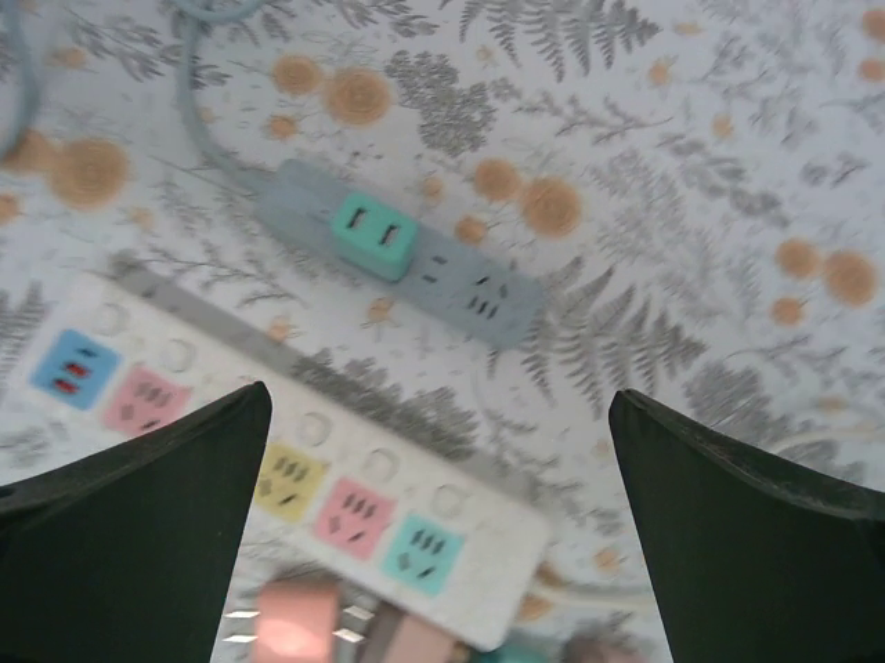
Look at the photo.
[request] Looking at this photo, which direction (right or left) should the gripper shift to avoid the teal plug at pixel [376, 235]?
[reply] right
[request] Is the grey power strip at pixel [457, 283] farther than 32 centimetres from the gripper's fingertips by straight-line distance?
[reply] no
